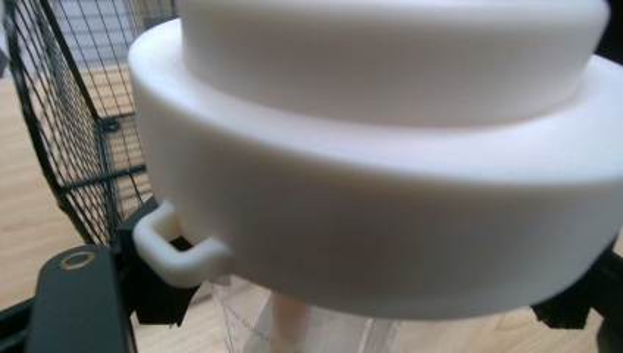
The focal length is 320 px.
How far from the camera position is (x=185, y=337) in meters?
0.197

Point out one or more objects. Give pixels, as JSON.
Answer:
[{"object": "white lid", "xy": [382, 191]}]

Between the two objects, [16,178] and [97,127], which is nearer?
[16,178]

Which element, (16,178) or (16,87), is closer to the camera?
(16,87)

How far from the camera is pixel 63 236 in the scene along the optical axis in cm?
23.5

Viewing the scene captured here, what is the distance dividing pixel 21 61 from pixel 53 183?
0.167 ft

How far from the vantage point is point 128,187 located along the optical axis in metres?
0.273

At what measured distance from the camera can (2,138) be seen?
30.2 centimetres

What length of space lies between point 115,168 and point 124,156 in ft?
0.056

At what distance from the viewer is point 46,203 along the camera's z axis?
254 mm

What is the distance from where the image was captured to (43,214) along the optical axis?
24.7cm

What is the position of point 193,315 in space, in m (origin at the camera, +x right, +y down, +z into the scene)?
(-0.077, 0.090, 0.206)

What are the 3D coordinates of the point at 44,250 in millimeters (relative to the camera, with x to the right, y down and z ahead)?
(-191, 53, 226)

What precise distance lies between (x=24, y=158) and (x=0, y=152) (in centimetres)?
2.5

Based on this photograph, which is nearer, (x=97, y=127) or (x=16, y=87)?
(x=16, y=87)

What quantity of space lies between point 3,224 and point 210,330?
182mm

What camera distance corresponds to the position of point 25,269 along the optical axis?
215 mm

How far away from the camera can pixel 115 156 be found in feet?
0.982
